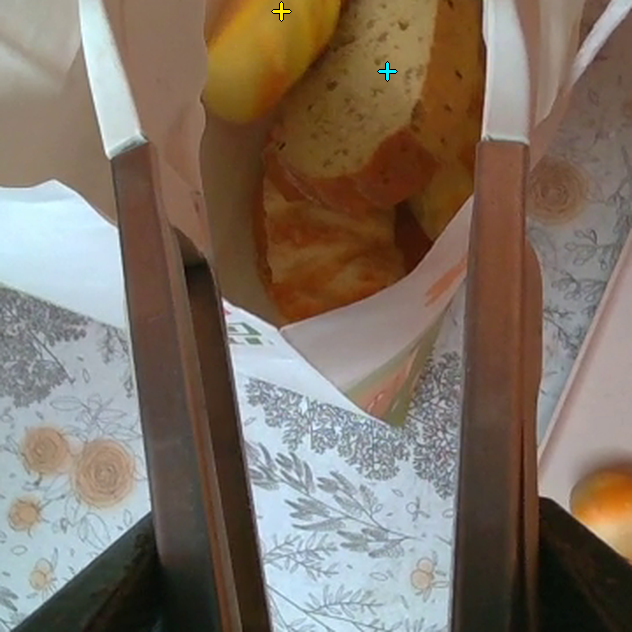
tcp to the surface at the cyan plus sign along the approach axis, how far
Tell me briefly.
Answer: Roughly 19 centimeters ahead of the tips.
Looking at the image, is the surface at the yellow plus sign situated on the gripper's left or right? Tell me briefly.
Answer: Should be left.
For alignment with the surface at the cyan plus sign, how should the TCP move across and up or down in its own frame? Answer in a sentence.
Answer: I'd say 2 centimeters right and 4 centimeters up.
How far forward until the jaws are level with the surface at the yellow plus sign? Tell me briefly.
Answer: 19 centimeters or so.
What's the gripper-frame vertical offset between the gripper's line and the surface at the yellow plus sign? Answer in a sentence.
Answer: Go 6 centimeters up.
